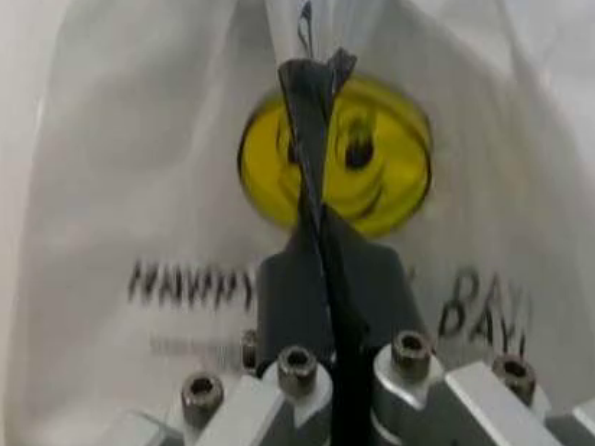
Of point (19,165) and point (490,130), the more remote from the camera is point (19,165).
Point (363,85) is at a depth of 27.9 cm.
Point (490,98) lies at roughly 25.7 cm from the camera.
